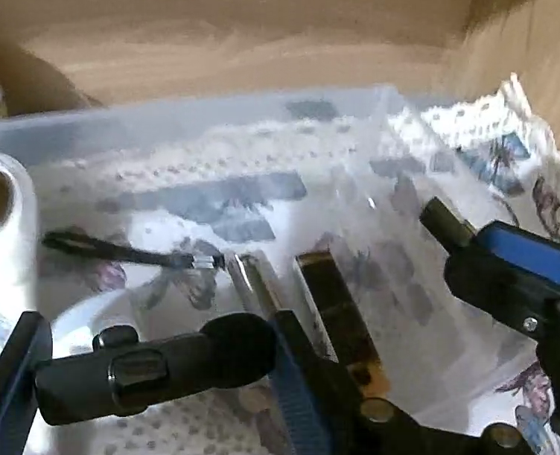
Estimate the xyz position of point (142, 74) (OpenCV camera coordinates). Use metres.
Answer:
(-0.092, -0.107, 0.295)

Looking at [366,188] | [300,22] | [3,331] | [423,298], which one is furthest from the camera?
[300,22]

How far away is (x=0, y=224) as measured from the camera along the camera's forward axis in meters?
0.141

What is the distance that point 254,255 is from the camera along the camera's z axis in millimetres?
240

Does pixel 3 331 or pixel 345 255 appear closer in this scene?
pixel 3 331

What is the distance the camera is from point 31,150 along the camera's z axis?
0.588ft

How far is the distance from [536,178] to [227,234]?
28.8 cm

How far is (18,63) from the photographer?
0.241m

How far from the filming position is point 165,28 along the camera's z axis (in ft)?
0.912

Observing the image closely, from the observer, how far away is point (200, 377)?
10.0 cm

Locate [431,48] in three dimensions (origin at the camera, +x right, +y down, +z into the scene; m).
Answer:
(0.158, -0.168, 0.410)

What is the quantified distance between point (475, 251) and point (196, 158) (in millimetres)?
176

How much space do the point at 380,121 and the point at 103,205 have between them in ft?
0.541

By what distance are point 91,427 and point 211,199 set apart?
0.470ft

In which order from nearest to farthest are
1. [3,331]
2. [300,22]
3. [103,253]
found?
[3,331]
[103,253]
[300,22]

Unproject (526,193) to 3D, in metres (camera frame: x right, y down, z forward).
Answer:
(0.217, -0.026, 0.354)

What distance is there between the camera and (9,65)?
0.238 metres

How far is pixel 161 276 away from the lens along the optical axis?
0.710 ft

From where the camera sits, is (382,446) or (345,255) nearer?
(382,446)

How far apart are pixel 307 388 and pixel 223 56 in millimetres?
281

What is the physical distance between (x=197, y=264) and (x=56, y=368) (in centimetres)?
14.0

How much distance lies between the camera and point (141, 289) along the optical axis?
0.684ft

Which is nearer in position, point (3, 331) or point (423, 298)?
point (3, 331)
